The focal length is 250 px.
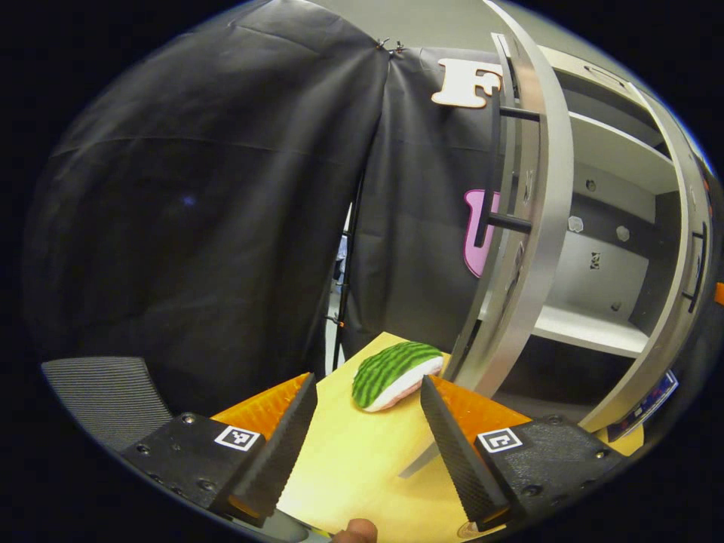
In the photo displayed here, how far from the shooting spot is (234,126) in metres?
0.344

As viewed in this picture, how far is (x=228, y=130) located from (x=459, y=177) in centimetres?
57.7

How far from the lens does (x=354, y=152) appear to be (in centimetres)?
56.9

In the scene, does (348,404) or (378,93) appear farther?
(378,93)

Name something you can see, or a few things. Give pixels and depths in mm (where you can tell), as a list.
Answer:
- dark handle (493, 163)
- cabinet (600, 249)
- table (359, 475)
- white shelf (589, 332)
- green striped watermelon toy (393, 364): 438 mm

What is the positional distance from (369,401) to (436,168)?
674mm

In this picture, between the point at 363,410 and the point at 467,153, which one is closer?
the point at 363,410

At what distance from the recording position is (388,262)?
28.19 inches

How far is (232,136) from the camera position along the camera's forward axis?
352mm

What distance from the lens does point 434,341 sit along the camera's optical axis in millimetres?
703

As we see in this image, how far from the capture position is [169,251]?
0.342m

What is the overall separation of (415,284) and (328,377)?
15.13 inches

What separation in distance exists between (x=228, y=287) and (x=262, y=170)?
0.283 metres

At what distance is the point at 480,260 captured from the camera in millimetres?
590

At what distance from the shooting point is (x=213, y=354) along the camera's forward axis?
1.468 ft

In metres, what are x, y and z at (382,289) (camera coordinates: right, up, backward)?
(0.064, -0.063, -0.743)

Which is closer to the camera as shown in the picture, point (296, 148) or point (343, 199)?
point (296, 148)

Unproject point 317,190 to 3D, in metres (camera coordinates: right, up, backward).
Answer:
(-0.108, 0.218, -0.536)
